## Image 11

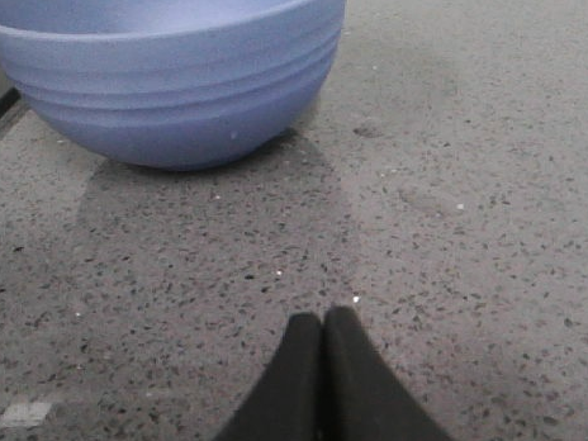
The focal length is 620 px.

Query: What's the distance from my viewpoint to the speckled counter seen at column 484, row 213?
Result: Around 22.5 centimetres.
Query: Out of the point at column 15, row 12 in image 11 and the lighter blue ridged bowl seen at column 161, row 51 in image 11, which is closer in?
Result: The lighter blue ridged bowl seen at column 161, row 51 in image 11.
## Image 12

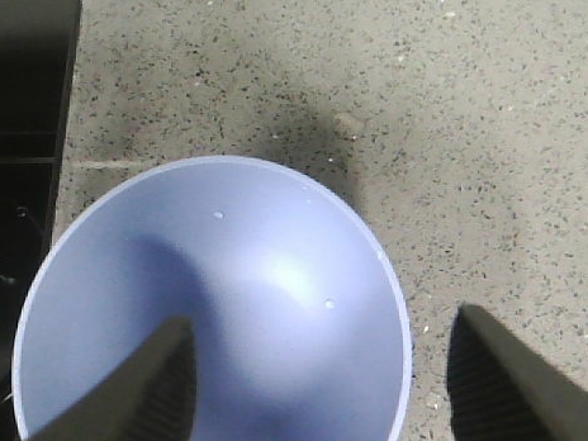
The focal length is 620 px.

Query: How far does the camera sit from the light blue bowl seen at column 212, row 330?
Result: Around 29.9 centimetres.
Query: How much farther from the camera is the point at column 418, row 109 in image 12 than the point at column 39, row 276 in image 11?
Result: 9.8 centimetres.
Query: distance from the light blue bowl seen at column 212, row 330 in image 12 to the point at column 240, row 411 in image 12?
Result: Around 4.0 centimetres.
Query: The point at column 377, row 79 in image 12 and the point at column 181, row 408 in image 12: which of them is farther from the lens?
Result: The point at column 377, row 79 in image 12.
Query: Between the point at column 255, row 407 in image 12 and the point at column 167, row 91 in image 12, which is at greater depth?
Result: The point at column 167, row 91 in image 12.
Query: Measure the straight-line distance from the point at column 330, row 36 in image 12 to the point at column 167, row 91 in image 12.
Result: Around 9.3 centimetres.
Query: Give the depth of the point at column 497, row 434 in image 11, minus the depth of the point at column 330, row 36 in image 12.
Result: -17.9 centimetres.
